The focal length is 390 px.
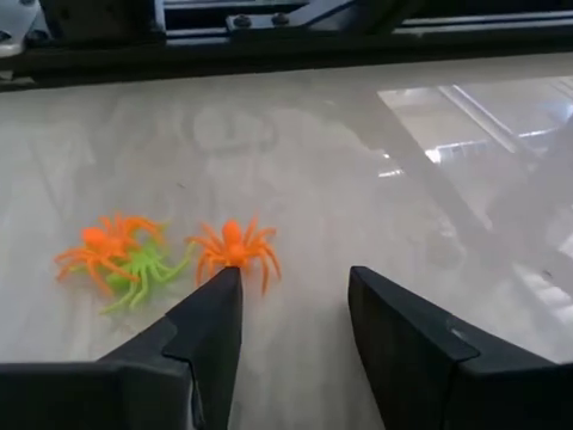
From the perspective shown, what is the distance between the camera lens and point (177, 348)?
6.2 cm

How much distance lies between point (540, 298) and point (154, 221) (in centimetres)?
12.6

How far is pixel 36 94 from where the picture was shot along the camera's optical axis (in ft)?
0.546

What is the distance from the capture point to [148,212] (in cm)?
13.1

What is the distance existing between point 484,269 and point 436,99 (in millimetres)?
93

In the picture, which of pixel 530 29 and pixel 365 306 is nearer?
pixel 365 306

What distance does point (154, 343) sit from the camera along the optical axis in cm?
6.3

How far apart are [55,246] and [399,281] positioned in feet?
0.362

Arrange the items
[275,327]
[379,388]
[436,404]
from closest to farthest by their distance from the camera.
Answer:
[436,404] < [379,388] < [275,327]

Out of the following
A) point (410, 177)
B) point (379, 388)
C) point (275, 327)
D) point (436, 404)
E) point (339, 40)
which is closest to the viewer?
point (436, 404)

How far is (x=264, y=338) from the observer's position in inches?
4.26

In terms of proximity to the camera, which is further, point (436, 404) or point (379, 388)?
point (379, 388)

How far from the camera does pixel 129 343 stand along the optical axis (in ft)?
0.207

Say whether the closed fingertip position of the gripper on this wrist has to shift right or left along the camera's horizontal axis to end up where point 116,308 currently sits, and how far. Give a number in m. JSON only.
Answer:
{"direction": "left", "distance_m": 0.051}

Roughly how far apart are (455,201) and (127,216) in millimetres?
118

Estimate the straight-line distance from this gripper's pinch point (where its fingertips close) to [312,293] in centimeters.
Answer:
1.1

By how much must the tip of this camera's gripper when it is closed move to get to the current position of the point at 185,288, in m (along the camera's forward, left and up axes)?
(0.004, 0.033, -0.002)

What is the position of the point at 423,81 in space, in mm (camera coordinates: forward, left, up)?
(197, -67, 66)

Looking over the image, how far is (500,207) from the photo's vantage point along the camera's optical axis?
0.484 ft

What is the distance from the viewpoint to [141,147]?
0.495ft

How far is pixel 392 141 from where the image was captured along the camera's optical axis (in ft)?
0.543

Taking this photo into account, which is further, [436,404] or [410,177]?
[410,177]

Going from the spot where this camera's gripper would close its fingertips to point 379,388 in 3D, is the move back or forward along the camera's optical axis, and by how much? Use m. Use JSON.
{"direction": "back", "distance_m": 0.023}

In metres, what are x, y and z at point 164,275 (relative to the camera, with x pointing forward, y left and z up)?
(0.115, 0.037, -0.018)

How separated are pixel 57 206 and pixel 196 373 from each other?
99 millimetres

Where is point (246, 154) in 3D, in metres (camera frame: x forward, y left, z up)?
(0.153, 0.016, 0.024)

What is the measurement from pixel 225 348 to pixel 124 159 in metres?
0.096
